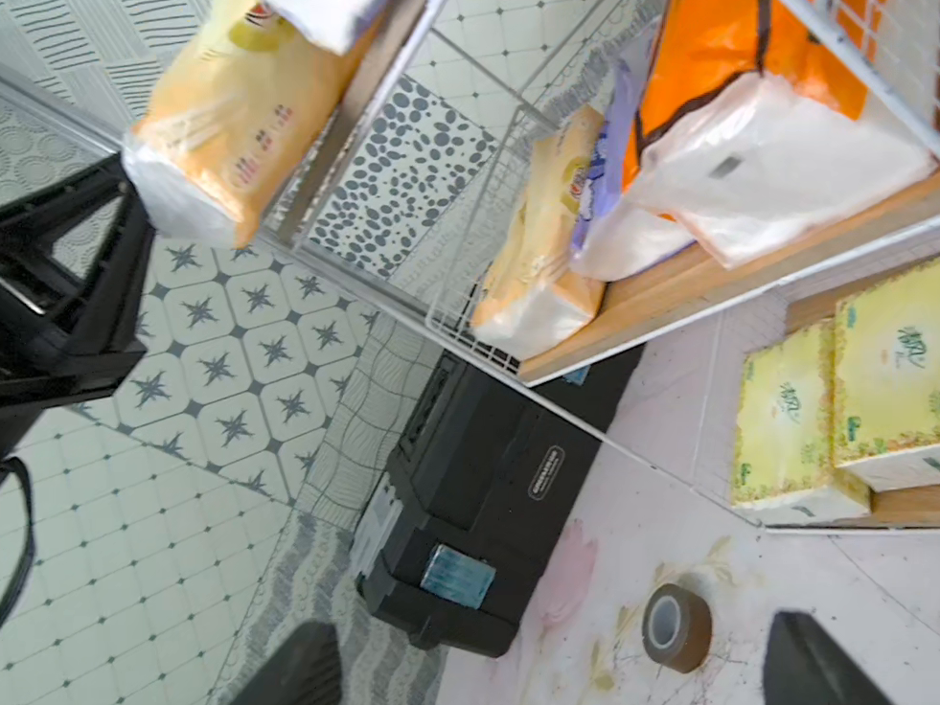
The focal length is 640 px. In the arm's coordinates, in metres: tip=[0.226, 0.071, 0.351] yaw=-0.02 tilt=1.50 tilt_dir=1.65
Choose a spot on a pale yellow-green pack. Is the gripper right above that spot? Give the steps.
Pale yellow-green pack: at (915, 433)
Where the gripper would land: below the image
Error right in the image: about -0.014 m
Error up in the image: about 0.218 m
Image right, in the arm's axes = (cos(yaw), sin(yaw)) = (cos(-0.02), sin(-0.02)) = (1.000, -0.020)
Image up, in the arm's axes = (-sin(yaw), cos(yaw)) = (0.020, 1.000)
Move = error right * image right + error up * image up = -0.014 * (1.000, -0.020) + 0.218 * (0.020, 1.000) = (-0.010, 0.218) m
Target = tip + move = (0.226, 0.071) + (-0.010, 0.218) = (0.216, 0.289) m
Distance to move = sqrt((-0.010)^2 + 0.218^2) = 0.218 m
Lined up (within 0.02 m)? 0.218 >= 0.02, so no
